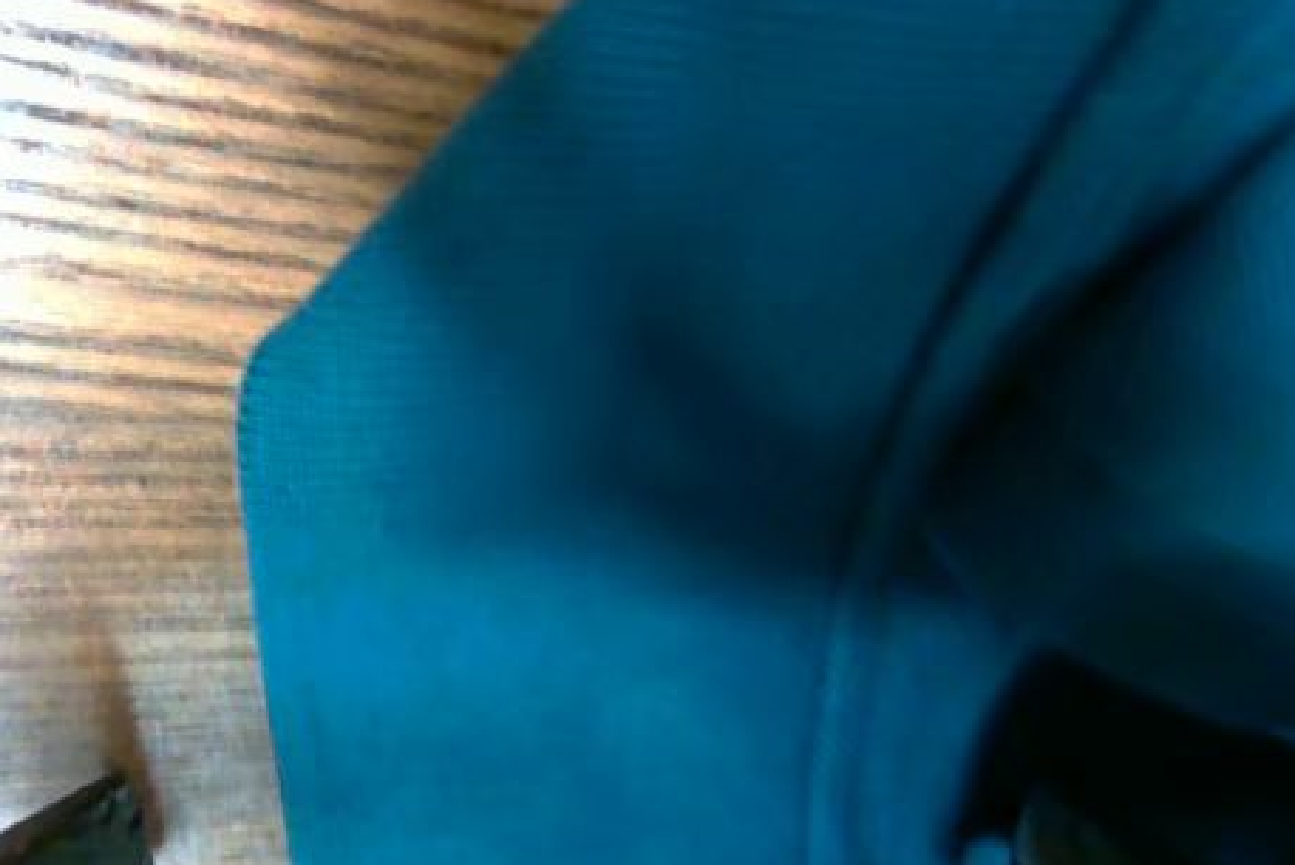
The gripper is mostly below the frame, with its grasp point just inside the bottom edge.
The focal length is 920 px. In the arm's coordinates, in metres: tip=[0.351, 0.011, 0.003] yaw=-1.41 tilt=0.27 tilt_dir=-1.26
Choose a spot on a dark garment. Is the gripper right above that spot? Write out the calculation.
Dark garment: at (891, 353)
Spot straight below the gripper: (547, 736)
Offset right in the image ~ 0.037 m
Offset up in the image ~ 0.045 m
Image right, in the arm's axes = (cos(yaw), sin(yaw)) = (cos(-1.41), sin(-1.41)) = (0.160, -0.987)
Image up, in the arm's axes = (-sin(yaw), cos(yaw)) = (0.987, 0.160)
Move = offset right * image right + offset up * image up = 0.037 * (0.160, -0.987) + 0.045 * (0.987, 0.160) = (0.050, -0.029) m
New position = tip + move = (0.351, 0.011) + (0.050, -0.029) = (0.401, -0.018) m
Length of the move = sqrt(0.050**2 + (-0.029)**2) = 0.058 m
Lined up (within 0.02 m)? 0.058 >= 0.02, so no
